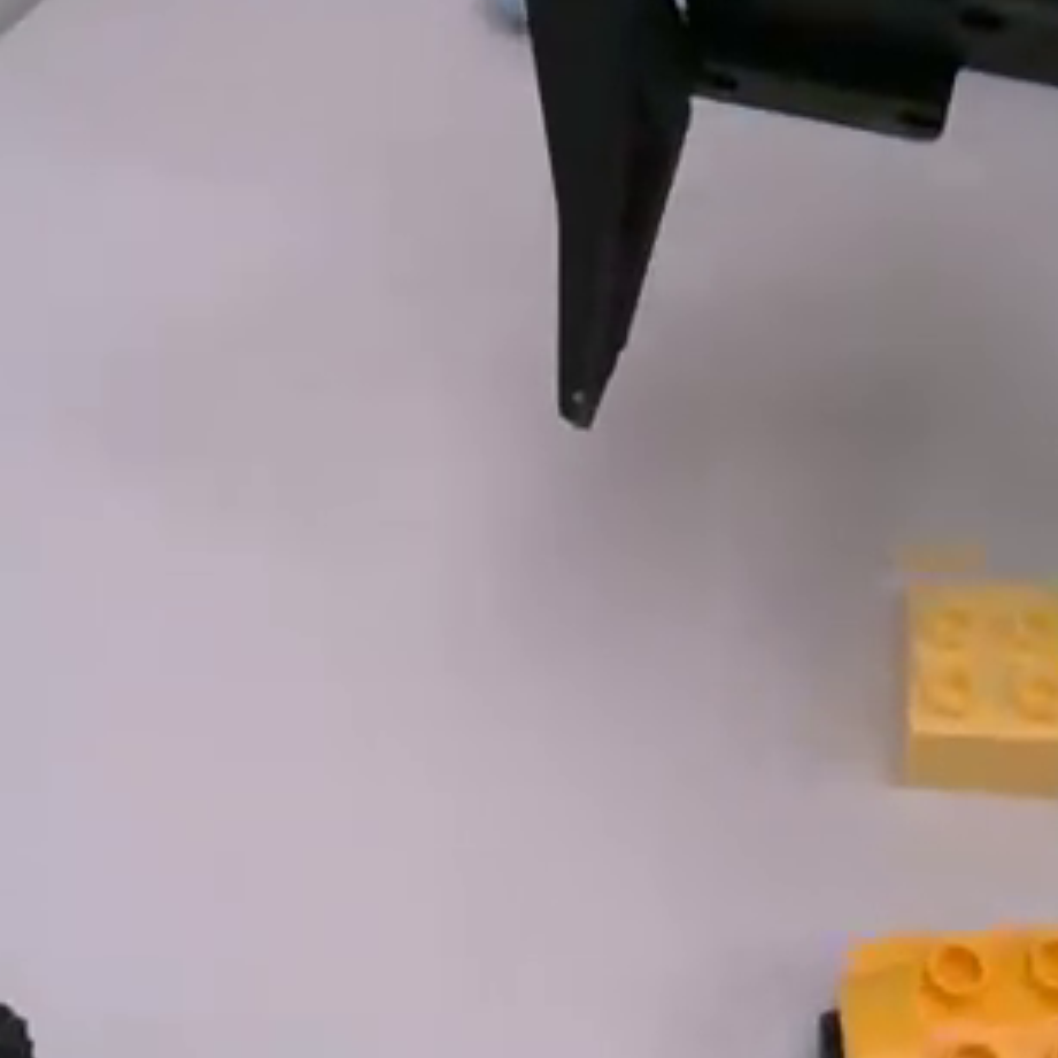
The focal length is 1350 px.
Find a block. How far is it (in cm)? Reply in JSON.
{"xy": [994, 694], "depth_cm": 25.1}
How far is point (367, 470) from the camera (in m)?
0.331
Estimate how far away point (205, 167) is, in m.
0.428
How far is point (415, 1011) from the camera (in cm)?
23.8
